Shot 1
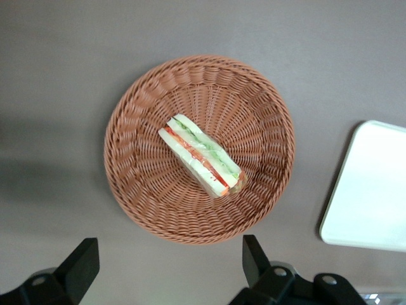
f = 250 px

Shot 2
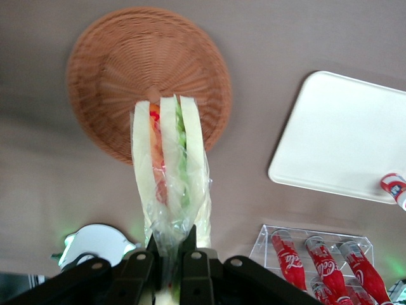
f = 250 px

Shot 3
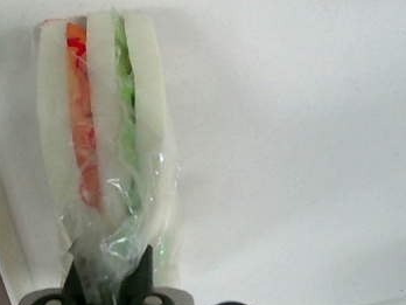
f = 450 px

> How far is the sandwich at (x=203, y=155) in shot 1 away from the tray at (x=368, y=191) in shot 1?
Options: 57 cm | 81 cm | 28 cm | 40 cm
40 cm
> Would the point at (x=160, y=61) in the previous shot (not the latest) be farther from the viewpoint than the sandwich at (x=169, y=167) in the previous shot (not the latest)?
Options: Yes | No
Yes
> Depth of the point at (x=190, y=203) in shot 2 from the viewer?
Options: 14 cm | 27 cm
14 cm
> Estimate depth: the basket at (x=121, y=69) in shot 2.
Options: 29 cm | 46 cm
46 cm
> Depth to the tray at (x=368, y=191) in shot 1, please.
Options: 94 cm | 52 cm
52 cm
